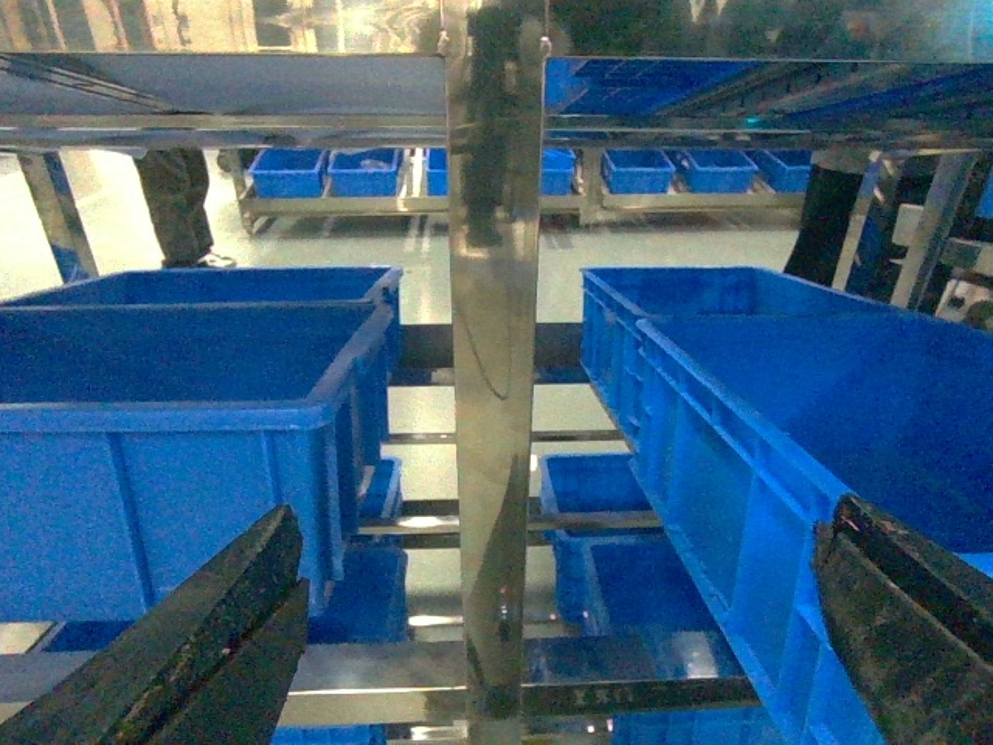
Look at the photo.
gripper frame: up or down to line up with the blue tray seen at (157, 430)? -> down
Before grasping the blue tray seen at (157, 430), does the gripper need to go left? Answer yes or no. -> yes
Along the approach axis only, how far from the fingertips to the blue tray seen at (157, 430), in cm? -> 26 cm
